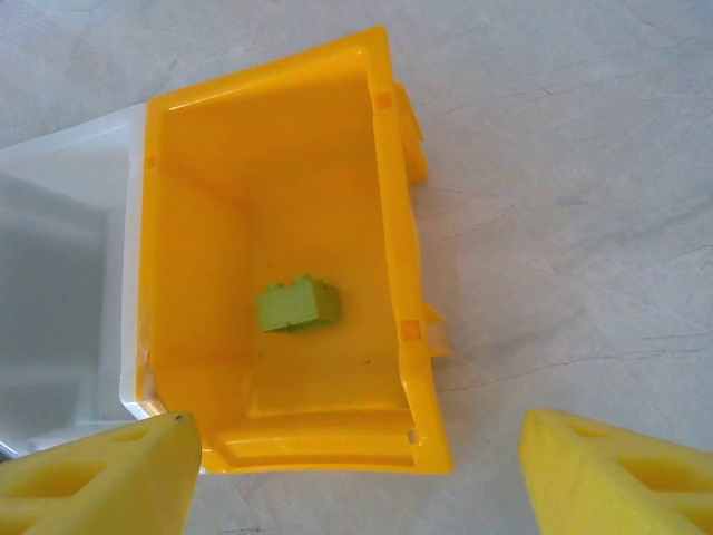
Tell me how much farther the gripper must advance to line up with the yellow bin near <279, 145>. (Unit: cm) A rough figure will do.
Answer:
Looks like 18cm.
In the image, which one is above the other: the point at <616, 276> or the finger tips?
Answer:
The point at <616, 276> appears above the finger tips in the image.
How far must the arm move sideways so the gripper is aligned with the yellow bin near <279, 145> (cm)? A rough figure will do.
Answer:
About 4cm left.
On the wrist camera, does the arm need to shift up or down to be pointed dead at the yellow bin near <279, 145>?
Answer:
The gripper should go up.
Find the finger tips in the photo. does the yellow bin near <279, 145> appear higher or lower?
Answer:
In the photo, the yellow bin near <279, 145> appears higher than the finger tips.
